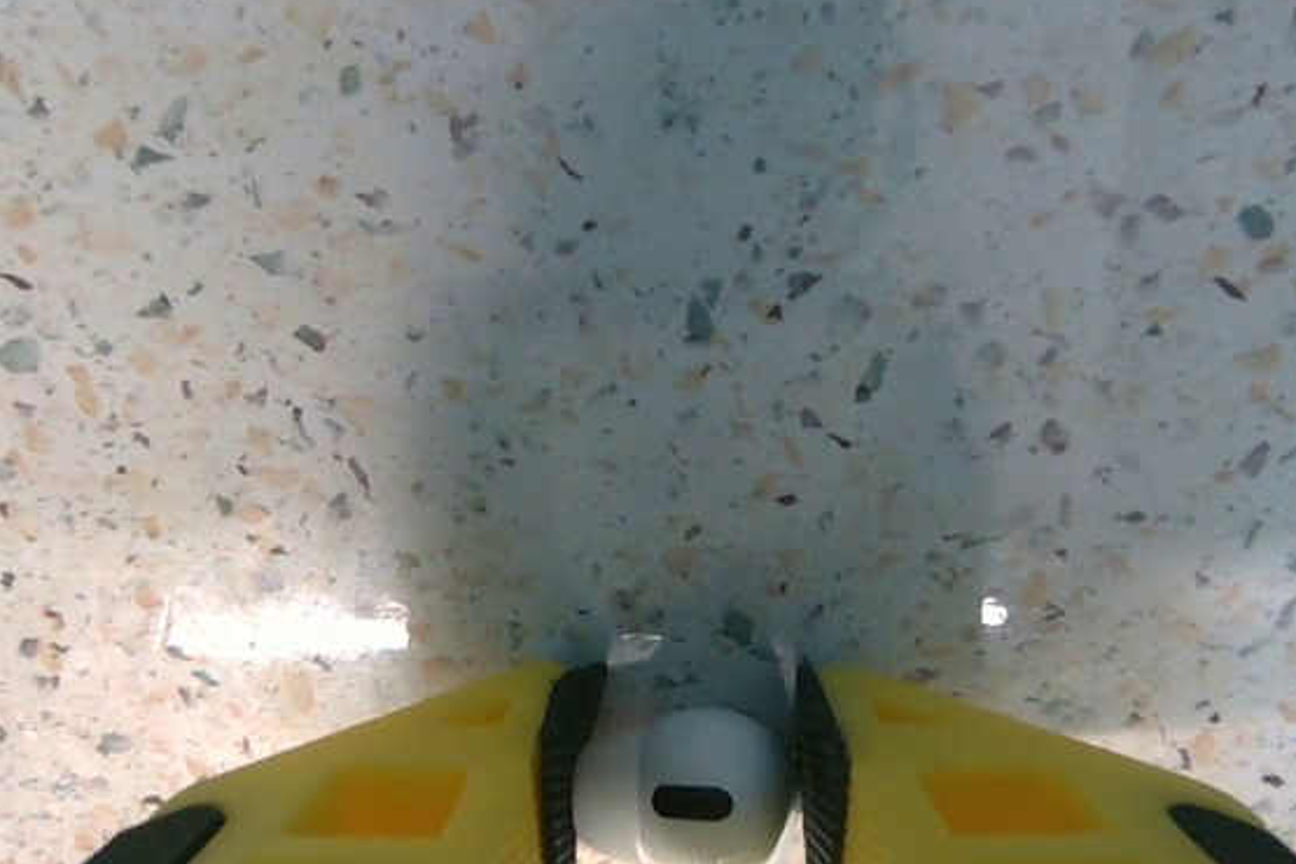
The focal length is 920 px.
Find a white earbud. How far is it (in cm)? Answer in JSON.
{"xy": [685, 795], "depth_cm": 8.3}
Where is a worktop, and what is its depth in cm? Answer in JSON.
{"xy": [629, 152], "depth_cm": 7.6}
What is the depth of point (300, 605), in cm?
9.0
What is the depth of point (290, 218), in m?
0.078
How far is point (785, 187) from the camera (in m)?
0.077
